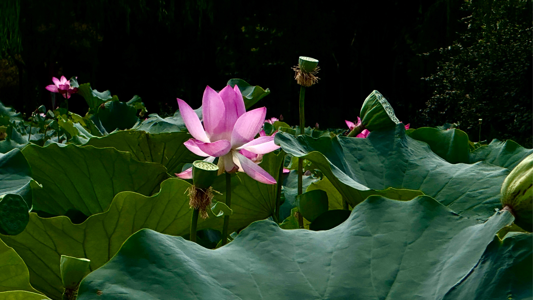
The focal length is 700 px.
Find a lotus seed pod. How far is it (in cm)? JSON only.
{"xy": [73, 270], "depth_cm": 101.8}
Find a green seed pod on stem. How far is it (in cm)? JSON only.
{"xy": [201, 191], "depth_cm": 120.7}
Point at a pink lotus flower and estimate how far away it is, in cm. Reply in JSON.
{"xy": [228, 133], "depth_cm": 139.7}
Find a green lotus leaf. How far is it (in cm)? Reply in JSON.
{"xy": [308, 260], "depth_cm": 105.7}
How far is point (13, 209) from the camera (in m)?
1.068
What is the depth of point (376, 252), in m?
1.056
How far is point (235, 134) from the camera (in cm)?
135.5
